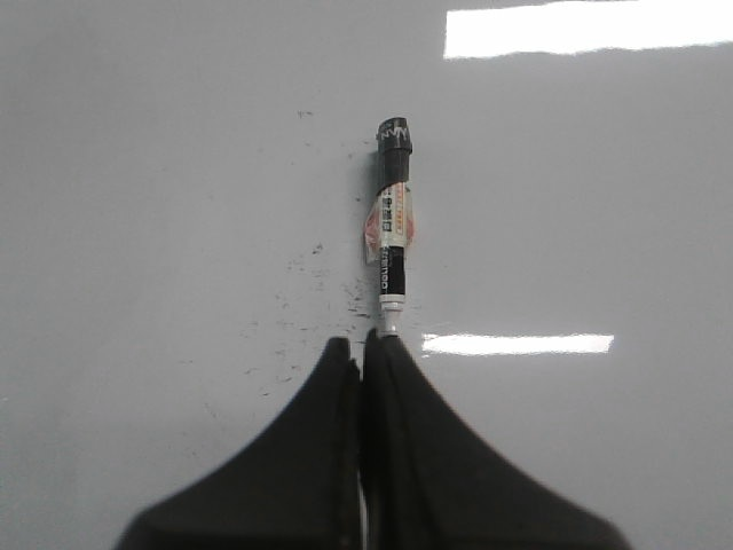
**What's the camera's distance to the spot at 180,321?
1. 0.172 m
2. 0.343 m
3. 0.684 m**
2

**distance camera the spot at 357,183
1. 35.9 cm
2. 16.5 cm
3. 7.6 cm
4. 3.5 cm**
1

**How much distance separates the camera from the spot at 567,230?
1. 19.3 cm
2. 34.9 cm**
2

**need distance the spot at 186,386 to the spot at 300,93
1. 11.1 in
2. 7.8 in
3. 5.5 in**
2

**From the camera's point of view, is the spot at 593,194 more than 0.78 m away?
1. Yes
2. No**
2

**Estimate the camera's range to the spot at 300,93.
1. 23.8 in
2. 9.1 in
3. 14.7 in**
3

